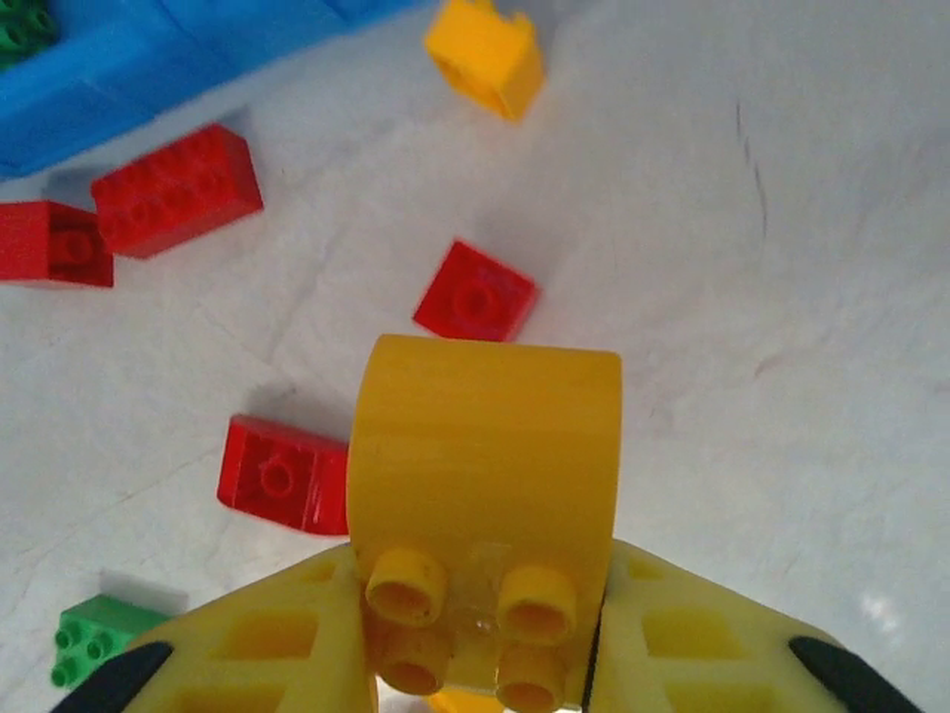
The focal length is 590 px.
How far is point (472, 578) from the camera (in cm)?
7.5
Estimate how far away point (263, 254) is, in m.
0.24
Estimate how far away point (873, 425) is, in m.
0.18
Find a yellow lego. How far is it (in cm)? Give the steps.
Location: (486, 446)
Edge pixels: (347, 514), (610, 536)
Size in the image = sqrt((610 - 347)**2 + (536 - 514)**2) = 264 px
Actual size ~ 3.3 cm
Depth = focal length * actual size / size in the image = 590 * 3.3 / 264 = 7.4 cm
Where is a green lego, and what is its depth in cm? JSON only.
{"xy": [97, 630], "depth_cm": 23.8}
